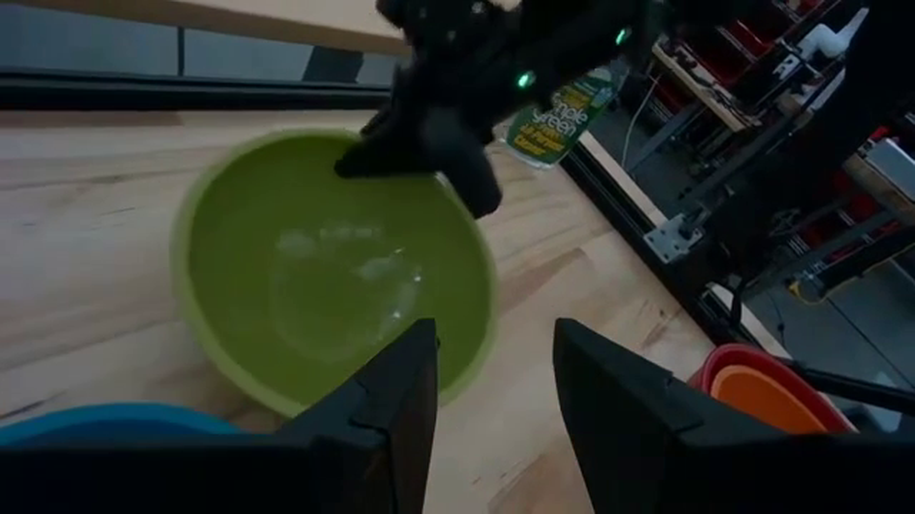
Operator: How much should the end effector move right or left, up or down, and forward or back to get to the blue bowl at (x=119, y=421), in cm? Tell me briefly.
Robot: Estimate: 15.7cm left, 7.6cm down and 6.4cm forward.
